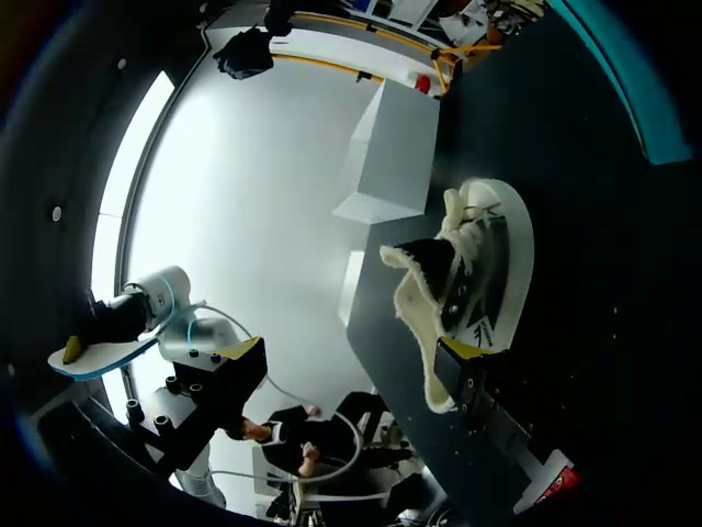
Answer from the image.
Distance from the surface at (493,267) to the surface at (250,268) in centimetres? The segment joining the surface at (250,268) and the surface at (493,267) has a length of 156.2 cm.
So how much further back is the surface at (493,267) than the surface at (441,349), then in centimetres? Along the optical axis, the surface at (493,267) lies beyond the surface at (441,349) by 8.0 cm.
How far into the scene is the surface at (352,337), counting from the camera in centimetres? The camera sees the surface at (352,337) at a depth of 72.2 cm.
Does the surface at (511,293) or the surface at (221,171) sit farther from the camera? Between the surface at (511,293) and the surface at (221,171), the one lying at greater depth is the surface at (221,171).
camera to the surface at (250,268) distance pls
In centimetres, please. The estimated depth of the surface at (250,268) from the camera is 150.2 cm.
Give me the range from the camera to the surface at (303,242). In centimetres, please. The camera is separated from the surface at (303,242) by 156.6 cm.
